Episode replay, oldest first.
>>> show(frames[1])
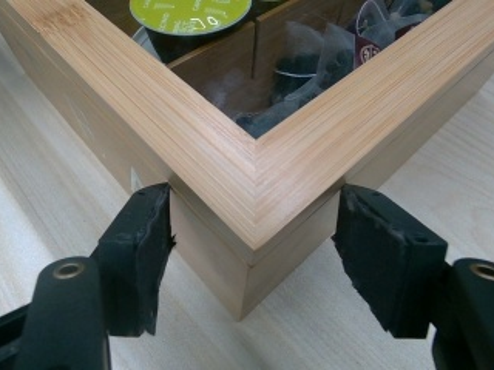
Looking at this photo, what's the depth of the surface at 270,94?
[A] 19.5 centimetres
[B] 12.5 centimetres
A
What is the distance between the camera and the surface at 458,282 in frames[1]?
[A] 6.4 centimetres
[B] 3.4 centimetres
A
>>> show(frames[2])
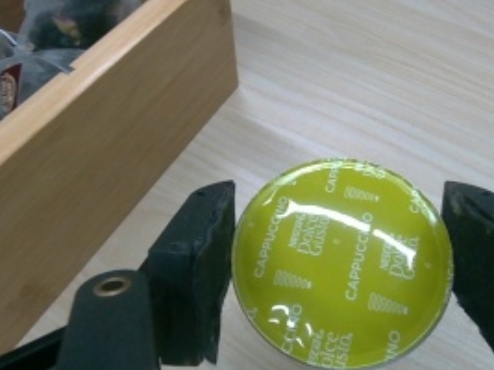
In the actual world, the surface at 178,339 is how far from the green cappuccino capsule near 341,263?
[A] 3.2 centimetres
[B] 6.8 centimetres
A
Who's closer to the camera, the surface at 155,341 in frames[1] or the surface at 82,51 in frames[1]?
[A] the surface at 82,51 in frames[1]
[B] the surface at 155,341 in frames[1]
A
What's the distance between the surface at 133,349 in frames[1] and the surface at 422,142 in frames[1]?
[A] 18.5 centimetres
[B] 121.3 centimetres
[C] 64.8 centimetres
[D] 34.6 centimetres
A
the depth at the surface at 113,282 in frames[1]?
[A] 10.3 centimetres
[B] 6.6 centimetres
B
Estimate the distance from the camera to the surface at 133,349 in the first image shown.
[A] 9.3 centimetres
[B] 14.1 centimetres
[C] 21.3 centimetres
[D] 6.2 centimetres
B
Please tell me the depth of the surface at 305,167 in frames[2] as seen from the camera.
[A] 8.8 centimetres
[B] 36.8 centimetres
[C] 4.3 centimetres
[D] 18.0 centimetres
A
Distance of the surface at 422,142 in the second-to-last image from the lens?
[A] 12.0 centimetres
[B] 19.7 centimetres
B
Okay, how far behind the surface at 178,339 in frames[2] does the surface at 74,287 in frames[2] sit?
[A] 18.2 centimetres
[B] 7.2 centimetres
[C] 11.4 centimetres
C
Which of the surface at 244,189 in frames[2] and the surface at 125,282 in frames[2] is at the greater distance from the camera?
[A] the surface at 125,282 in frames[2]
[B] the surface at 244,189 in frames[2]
B
